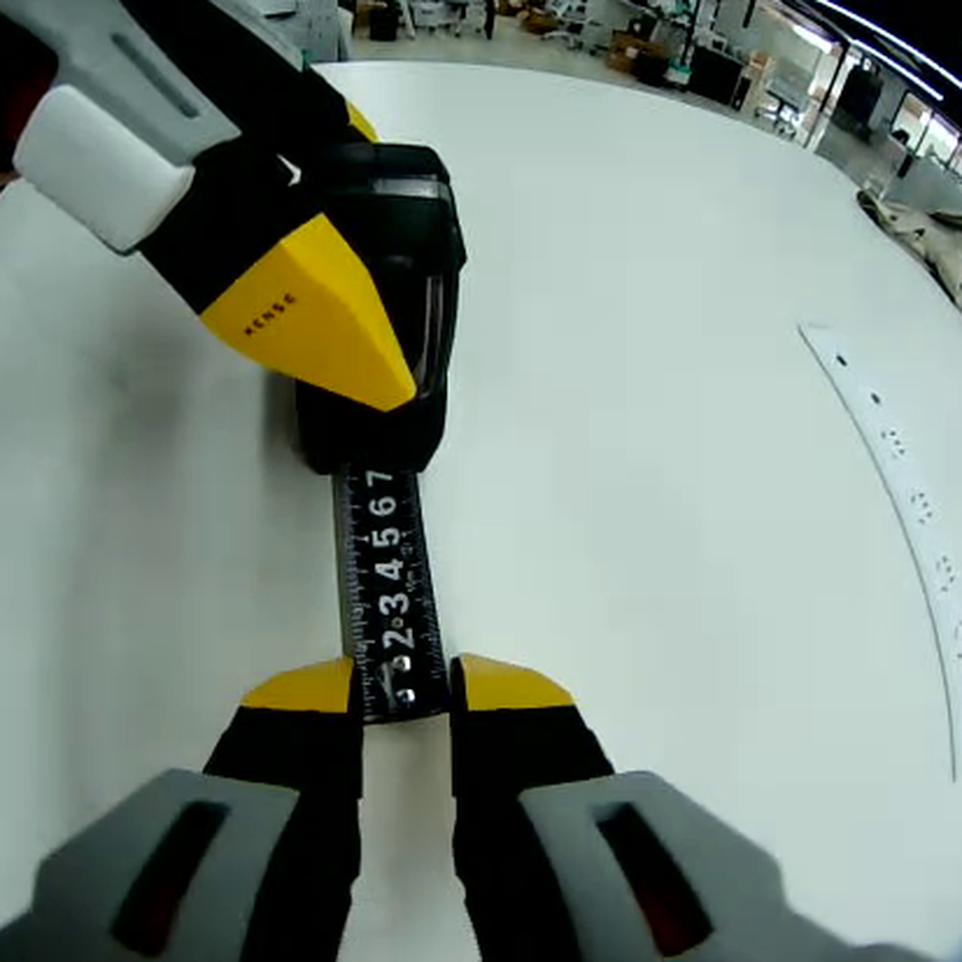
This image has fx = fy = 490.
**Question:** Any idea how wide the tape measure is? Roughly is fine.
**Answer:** 0.02 m

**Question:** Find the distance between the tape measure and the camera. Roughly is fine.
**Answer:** 0.12 m

